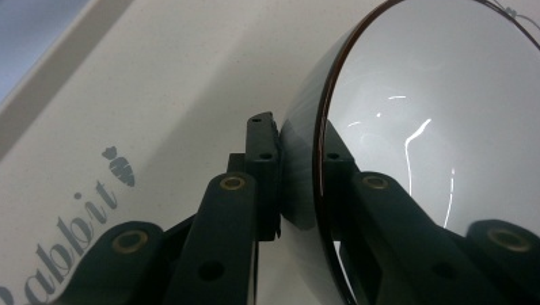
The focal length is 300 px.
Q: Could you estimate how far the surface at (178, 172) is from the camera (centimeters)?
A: Approximately 13.9 centimeters
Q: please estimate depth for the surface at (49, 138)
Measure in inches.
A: Approximately 4.9 inches
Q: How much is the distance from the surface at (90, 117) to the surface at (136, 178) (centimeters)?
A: Approximately 3.4 centimeters
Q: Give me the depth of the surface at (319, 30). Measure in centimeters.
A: Approximately 16.1 centimeters
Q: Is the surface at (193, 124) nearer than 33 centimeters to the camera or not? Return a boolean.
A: True
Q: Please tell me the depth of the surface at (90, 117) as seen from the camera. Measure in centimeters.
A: Approximately 13.0 centimeters
